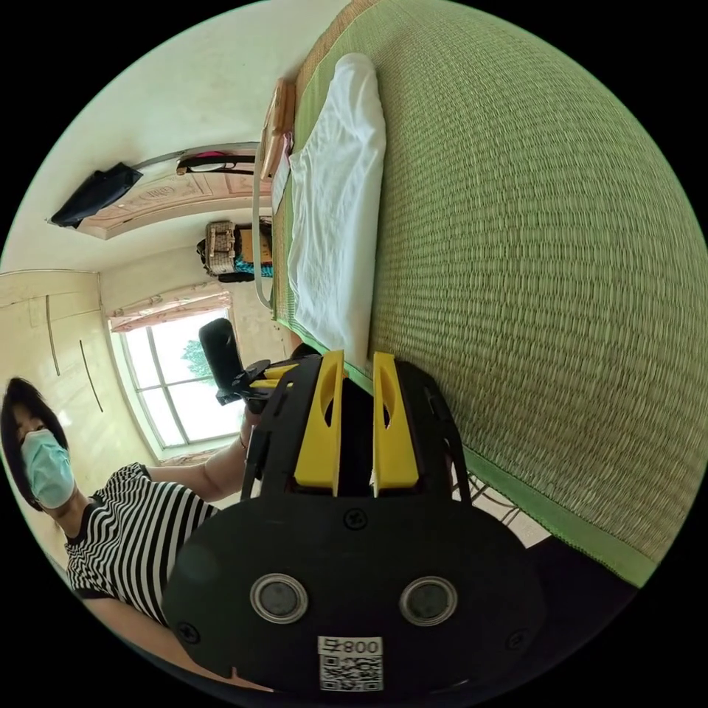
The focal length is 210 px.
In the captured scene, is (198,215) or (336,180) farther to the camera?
(198,215)

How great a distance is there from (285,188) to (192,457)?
397.5 centimetres

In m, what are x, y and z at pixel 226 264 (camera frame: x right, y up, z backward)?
(-1.270, 0.938, -1.676)

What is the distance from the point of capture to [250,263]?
1859 millimetres

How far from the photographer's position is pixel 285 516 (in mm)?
44

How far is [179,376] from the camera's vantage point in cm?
241.9

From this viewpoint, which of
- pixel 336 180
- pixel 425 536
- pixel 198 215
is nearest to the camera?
pixel 425 536

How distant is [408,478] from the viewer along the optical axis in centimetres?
6.0

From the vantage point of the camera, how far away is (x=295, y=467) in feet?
0.203

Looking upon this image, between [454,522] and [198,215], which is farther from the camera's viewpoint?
[198,215]

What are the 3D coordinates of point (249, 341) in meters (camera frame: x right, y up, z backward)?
(-1.451, 0.254, -2.604)

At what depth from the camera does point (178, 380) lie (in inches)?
95.59

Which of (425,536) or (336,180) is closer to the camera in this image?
(425,536)

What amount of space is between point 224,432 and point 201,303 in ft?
7.152

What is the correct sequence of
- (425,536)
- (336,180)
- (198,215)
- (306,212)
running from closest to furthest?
(425,536), (336,180), (306,212), (198,215)

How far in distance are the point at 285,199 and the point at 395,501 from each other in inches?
27.91

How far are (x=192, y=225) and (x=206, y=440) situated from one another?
3315 millimetres

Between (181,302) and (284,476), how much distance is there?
3020 millimetres

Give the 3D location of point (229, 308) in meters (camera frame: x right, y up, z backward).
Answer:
(-1.631, 0.660, -2.339)

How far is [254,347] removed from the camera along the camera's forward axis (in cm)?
266.3

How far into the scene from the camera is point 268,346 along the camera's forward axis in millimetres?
2736

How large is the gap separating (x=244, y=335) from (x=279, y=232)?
2.307 meters

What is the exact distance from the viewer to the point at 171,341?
2.203 meters
